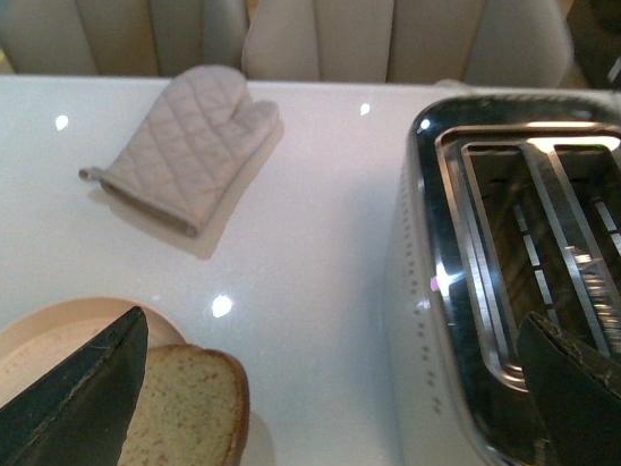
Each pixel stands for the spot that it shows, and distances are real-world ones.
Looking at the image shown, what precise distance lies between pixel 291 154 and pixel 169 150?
0.15 metres

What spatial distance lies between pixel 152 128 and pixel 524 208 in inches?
16.94

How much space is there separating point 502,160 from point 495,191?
0.03 meters

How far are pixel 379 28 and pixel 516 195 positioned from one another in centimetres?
55.7

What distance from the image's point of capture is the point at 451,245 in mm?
238

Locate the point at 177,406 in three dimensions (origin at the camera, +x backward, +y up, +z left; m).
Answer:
(-0.319, -0.124, 0.095)

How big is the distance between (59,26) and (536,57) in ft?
2.65

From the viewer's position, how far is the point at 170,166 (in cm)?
50.1

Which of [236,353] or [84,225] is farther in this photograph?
[84,225]

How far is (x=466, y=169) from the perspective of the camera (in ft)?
0.90

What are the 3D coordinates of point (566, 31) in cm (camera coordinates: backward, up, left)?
(-66.6, 29.7, -37.5)

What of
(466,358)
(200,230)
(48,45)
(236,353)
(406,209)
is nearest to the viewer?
(466,358)

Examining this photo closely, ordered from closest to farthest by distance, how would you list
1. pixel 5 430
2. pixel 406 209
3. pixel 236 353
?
pixel 5 430
pixel 406 209
pixel 236 353

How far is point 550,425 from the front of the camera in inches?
3.62

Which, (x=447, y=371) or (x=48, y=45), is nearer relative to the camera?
(x=447, y=371)

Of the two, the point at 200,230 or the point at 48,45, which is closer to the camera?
the point at 200,230

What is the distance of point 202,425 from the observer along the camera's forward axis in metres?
0.31

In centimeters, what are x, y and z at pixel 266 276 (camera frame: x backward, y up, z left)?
(-45.3, -4.3, 4.4)

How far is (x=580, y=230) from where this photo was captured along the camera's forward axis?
24.8cm

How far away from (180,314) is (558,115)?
34.9cm

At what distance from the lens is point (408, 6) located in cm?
72.8

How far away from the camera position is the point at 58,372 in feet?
0.25

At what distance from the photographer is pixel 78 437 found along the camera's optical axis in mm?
73
